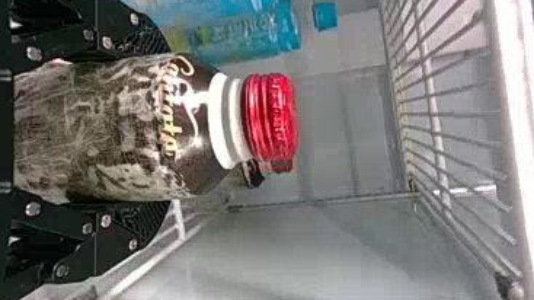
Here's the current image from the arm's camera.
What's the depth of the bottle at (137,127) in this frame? 11.6 centimetres
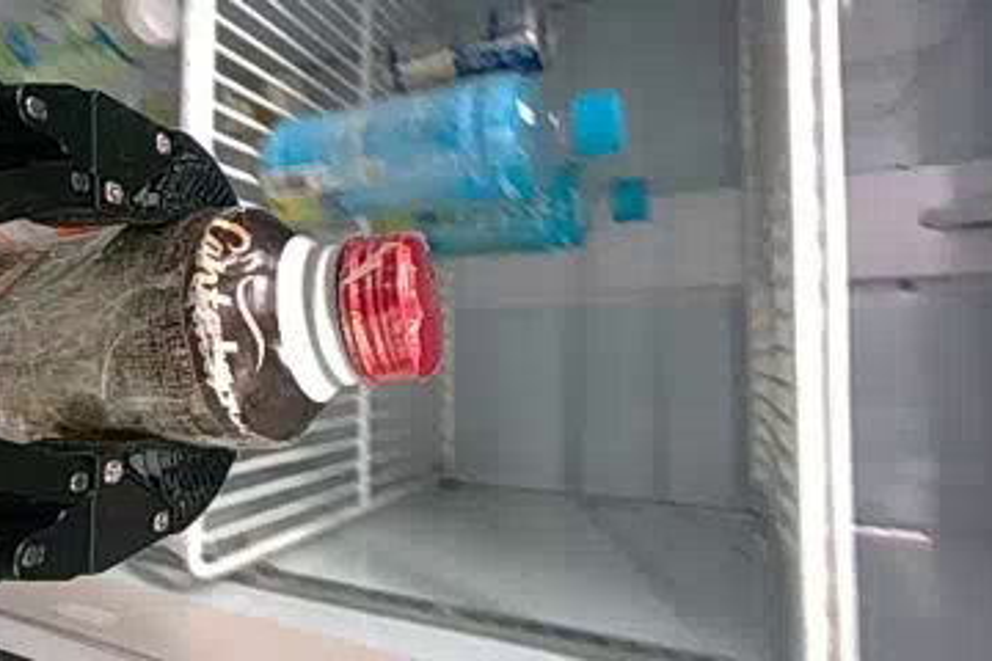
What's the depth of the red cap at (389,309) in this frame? 14.2 centimetres
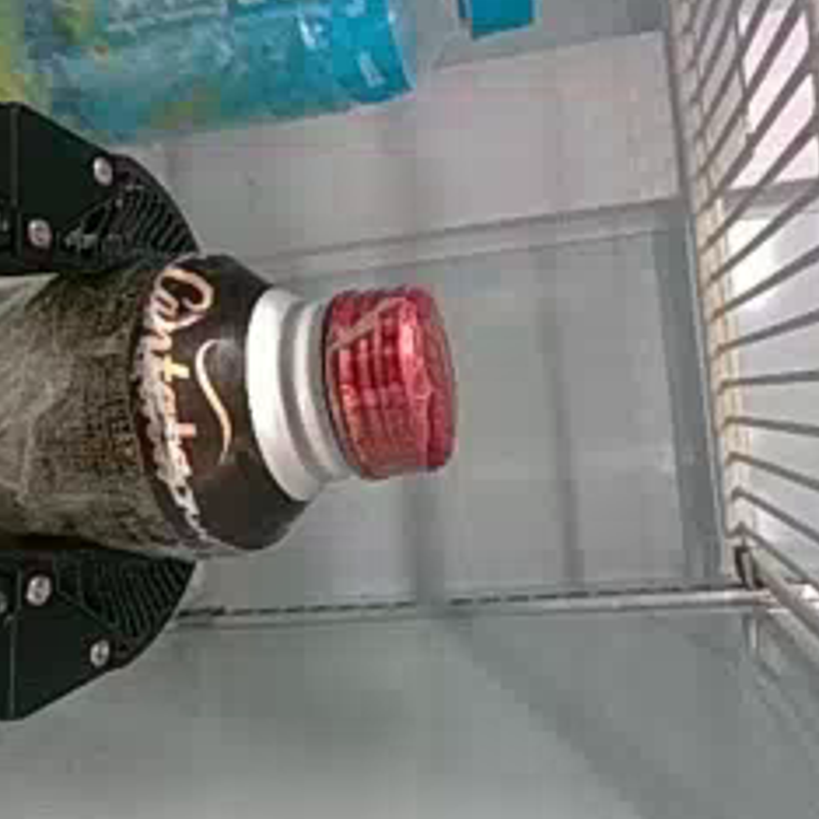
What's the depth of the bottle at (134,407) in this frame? 13.4 centimetres
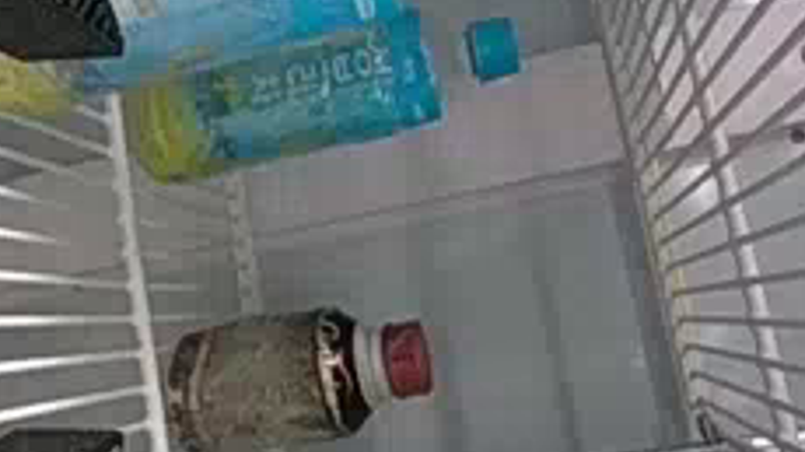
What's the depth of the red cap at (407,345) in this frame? 36.8 centimetres
